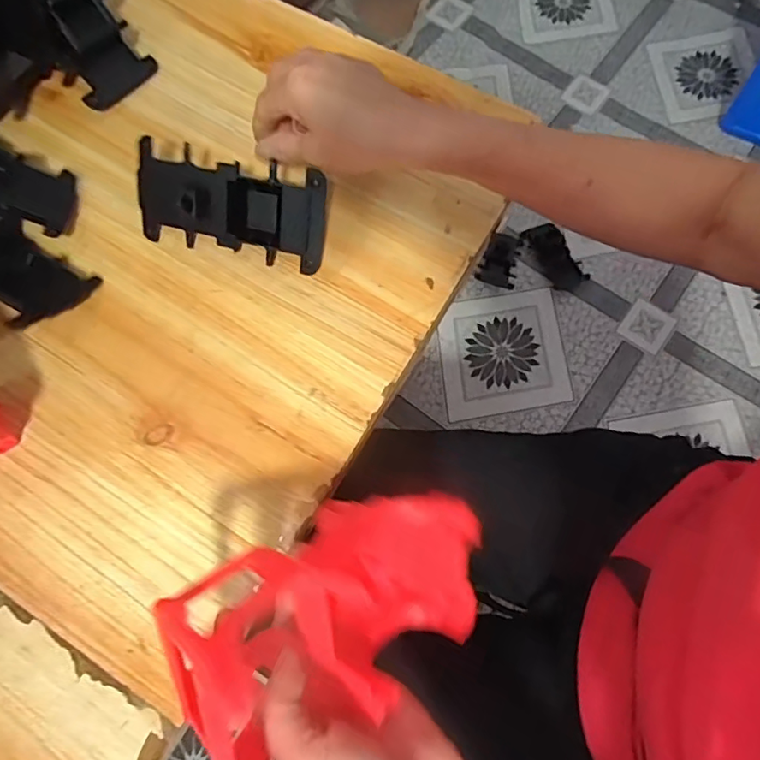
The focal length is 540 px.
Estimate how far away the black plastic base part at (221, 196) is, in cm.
38.8
